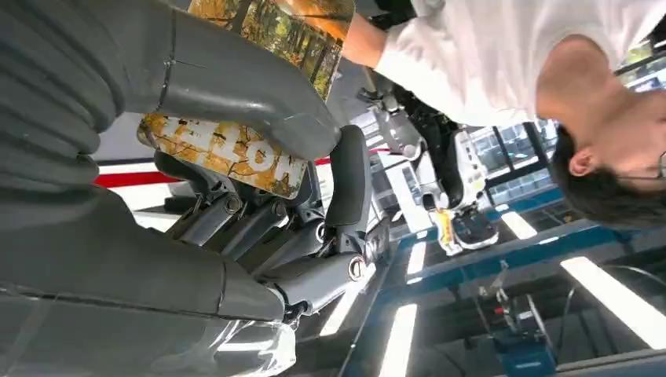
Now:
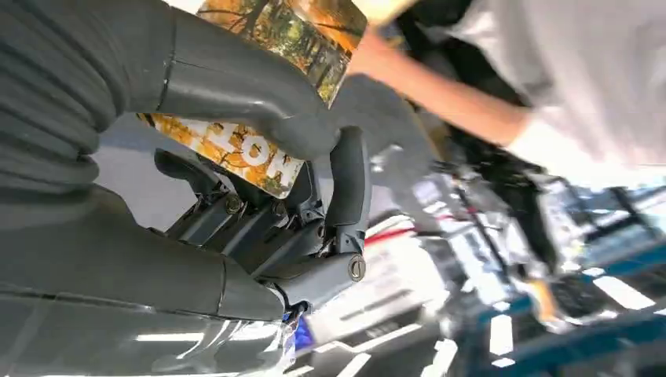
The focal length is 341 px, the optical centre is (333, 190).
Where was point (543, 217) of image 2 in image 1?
[457, 154]
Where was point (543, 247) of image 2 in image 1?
[450, 181]
